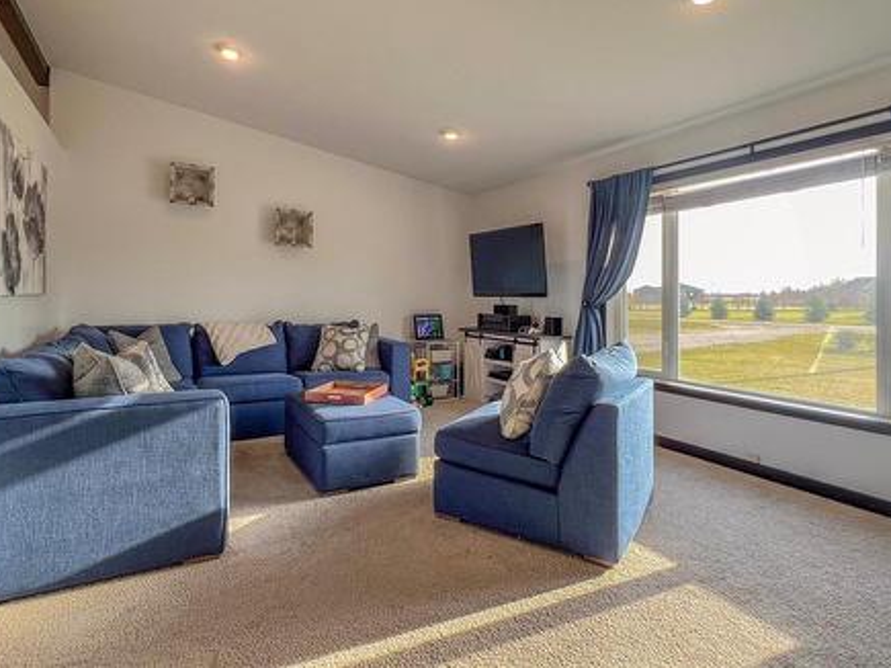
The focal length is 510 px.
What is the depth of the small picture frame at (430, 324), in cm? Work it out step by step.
Opposite edges: (412, 326), (444, 326)
Real size ~ 34.0 cm
Apparent size = 444 - 412 = 32 px
Depth = focal length * real size / apparent size = 510 * 34.0 / 32 = 541.9 cm
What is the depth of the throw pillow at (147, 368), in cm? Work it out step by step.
Opposite edges: (129, 344), (169, 391)
Real size ~ 32.7 cm
Apparent size = sqrt((169 - 129)**2 + (391 - 344)**2) = 62 px
Depth = focal length * real size / apparent size = 510 * 32.7 / 62 = 269.0 cm
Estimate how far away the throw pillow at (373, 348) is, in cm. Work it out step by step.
Opposite edges: (373, 322), (373, 369)
Real size ~ 40.7 cm
Apparent size = 369 - 322 = 47 px
Depth = focal length * real size / apparent size = 510 * 40.7 / 47 = 441.6 cm
